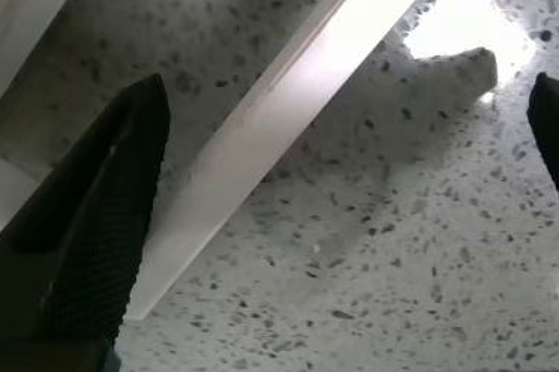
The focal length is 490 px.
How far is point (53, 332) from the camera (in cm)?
6.6
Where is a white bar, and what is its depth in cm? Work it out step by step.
Location: (352, 20)
Opposite edges: (290, 44), (339, 86)
Apparent size = √((339 - 290)² + (86 - 44)²) = 65 px
Real size ≈ 1.3 cm
Distance = focal length · real size / apparent size = 490 · 1.3 / 65 = 9.8 cm
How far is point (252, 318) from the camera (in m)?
0.157
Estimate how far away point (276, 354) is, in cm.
16.3
